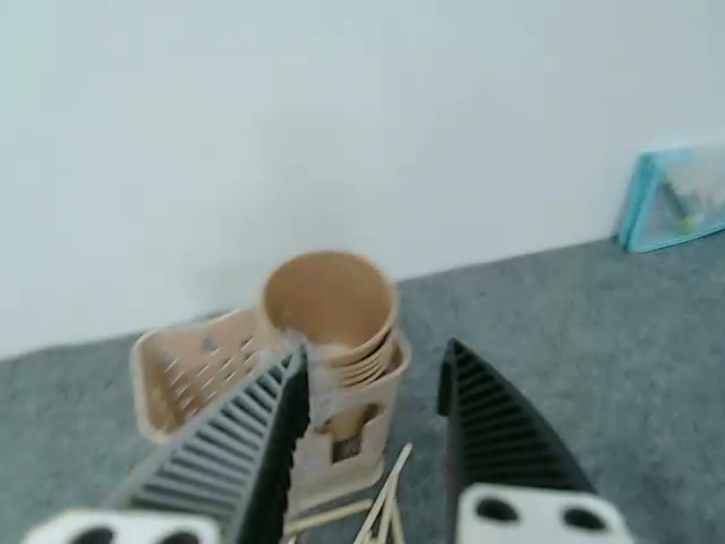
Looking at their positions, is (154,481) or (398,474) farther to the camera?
(398,474)

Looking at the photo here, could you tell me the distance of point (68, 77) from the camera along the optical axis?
34.5 cm

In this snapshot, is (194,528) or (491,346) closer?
(194,528)

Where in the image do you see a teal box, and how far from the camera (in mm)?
[679,198], 587 mm

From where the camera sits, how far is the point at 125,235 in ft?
1.430

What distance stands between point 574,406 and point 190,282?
365 millimetres

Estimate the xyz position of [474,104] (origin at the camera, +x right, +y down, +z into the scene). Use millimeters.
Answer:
(99, -149, 451)

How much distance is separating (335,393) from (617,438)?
10.65 inches

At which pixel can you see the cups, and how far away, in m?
(331, 308), 0.337 m

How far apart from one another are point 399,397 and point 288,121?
0.809ft

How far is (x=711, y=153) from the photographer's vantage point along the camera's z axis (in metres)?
0.566

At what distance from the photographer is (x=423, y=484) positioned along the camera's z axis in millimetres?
388

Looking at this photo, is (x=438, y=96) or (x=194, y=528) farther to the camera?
(x=438, y=96)

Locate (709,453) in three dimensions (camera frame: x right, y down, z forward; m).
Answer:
(0.287, 0.148, 0.420)

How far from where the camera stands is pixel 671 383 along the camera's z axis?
467mm

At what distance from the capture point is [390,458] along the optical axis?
40.1 cm

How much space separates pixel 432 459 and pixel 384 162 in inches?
10.09

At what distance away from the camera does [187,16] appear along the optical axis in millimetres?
343

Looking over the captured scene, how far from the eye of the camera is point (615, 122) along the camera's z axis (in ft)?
1.685
